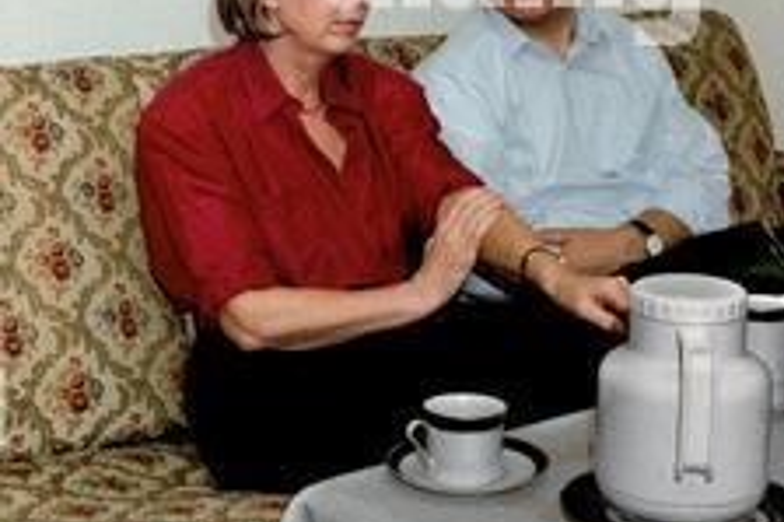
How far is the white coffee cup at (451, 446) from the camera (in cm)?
186.3
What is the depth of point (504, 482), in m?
1.896
